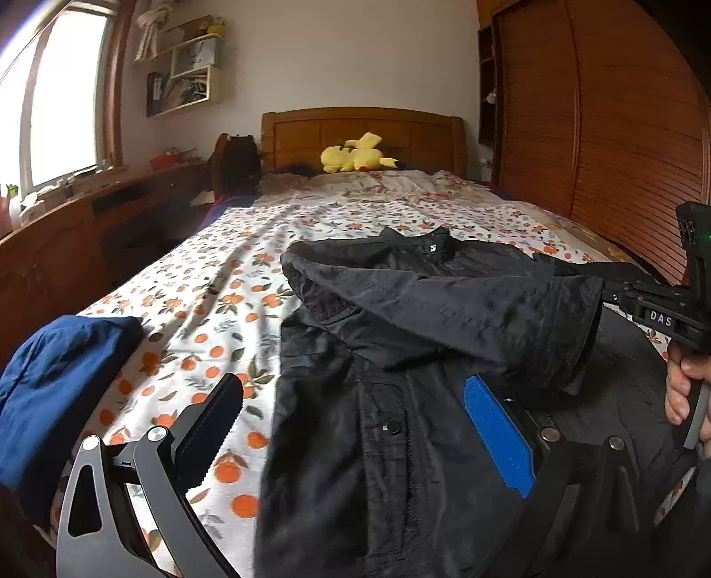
Query: Find a bed. Give the pixel, then the depth in centimeters. Format: JSON
Result: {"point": [266, 249], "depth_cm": 58.1}
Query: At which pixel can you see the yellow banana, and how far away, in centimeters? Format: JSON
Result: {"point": null, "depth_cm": null}
Query: Locate a headboard and estimate the distance from the camera (centimeters). Format: JSON
Result: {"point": [364, 119], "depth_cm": 161.6}
Query: The spot at x=361, y=295 and the spot at x=411, y=118: distance (centimeters)? Format: JSON
Result: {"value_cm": 192.8}
